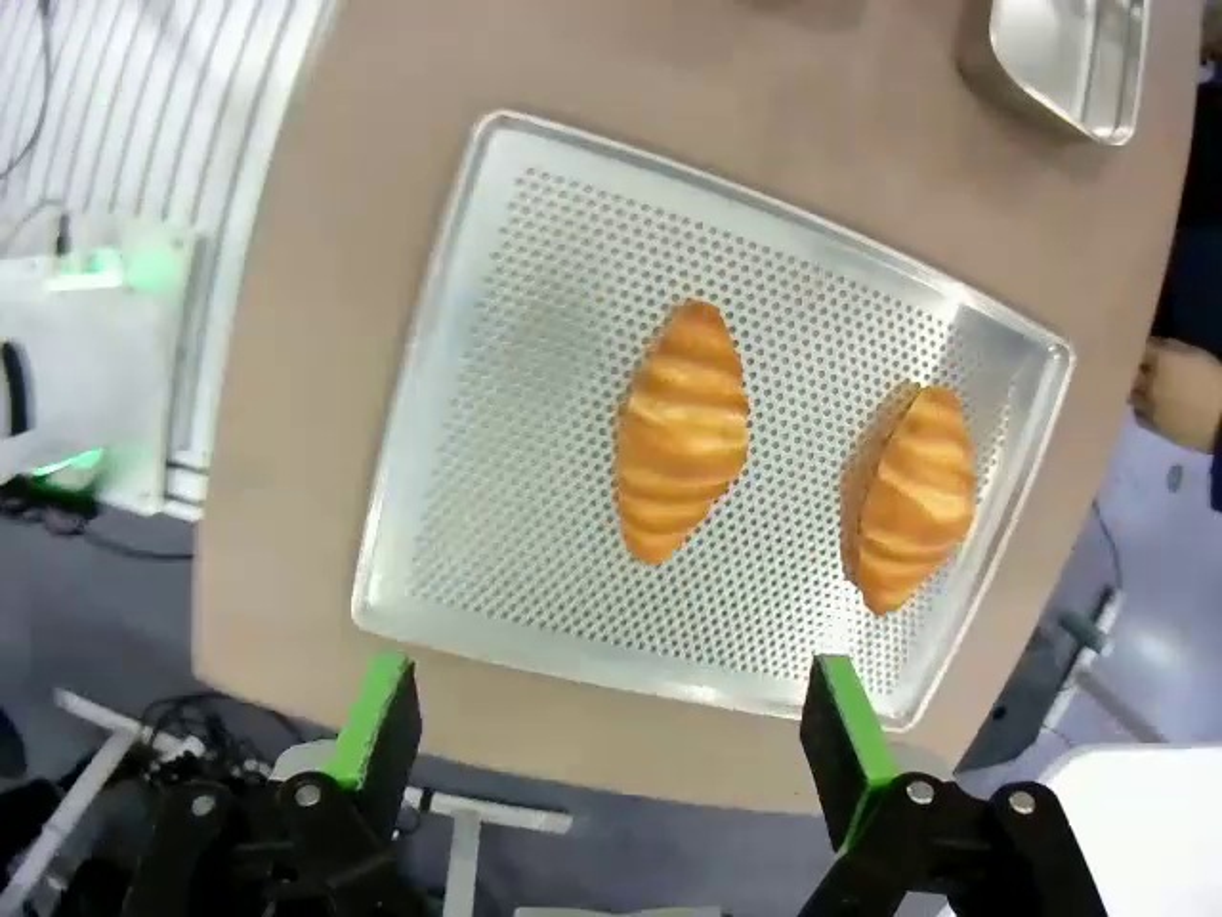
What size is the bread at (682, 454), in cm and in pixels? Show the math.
Real span ≈ 13.0 cm
Opposite edges: (682, 304), (682, 543)
Apparent span = 543 − 304 = 239 px
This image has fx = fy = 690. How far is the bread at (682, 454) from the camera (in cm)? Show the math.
Distance = focal length × real span ÷ apparent span = 690 × 13.0 ÷ 239 = 37.5 cm
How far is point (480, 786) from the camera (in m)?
1.557
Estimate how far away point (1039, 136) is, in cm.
35.8
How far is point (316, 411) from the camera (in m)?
0.373
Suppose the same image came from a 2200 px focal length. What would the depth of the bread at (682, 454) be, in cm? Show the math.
Distance = focal length × real span ÷ apparent span = 2200 × 13.0 ÷ 239 = 119.7 cm
